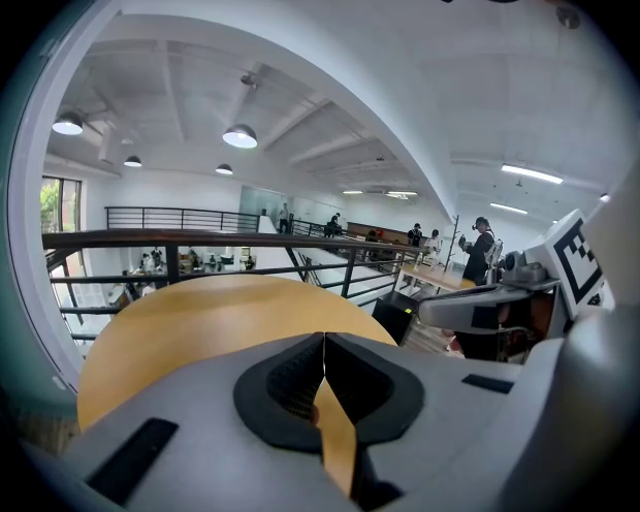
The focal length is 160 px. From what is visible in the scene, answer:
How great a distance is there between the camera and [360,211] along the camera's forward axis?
6.773 meters

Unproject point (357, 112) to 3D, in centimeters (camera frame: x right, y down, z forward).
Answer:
(32.7, -127.5, 106.3)

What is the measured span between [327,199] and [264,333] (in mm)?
7980

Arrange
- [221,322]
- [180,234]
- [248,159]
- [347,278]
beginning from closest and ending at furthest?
[221,322] < [180,234] < [347,278] < [248,159]

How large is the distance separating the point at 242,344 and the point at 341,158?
5894 millimetres

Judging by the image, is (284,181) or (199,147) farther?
(284,181)

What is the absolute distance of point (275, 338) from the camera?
44.3 centimetres

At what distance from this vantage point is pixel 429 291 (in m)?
3.206

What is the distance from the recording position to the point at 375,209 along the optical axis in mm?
6434

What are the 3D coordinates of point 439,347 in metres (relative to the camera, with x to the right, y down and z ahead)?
(1.472, 1.139, 1.481)

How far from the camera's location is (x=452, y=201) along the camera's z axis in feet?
13.049

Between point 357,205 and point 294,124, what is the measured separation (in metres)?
4.387

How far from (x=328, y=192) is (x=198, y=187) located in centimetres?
572.1

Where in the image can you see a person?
[477, 242]

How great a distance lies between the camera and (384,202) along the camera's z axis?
619.9 centimetres

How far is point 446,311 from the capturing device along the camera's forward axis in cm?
11.9

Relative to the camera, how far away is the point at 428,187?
239.6 centimetres

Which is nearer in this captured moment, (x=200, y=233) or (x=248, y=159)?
(x=200, y=233)
